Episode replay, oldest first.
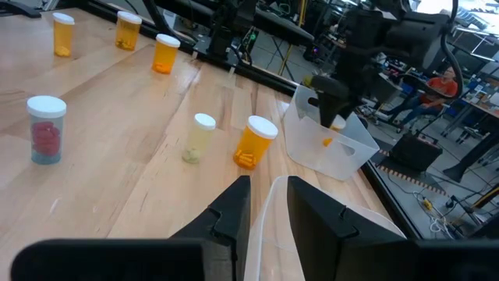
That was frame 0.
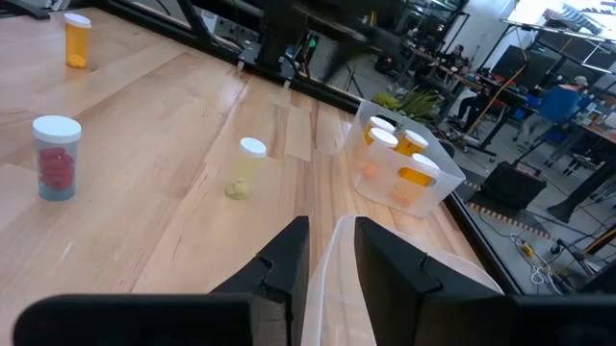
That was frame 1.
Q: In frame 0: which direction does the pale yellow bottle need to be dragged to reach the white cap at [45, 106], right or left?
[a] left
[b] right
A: a
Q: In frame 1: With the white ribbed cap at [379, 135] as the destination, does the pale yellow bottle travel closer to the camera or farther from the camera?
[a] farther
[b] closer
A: a
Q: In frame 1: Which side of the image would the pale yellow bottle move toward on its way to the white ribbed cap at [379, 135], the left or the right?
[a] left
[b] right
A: b
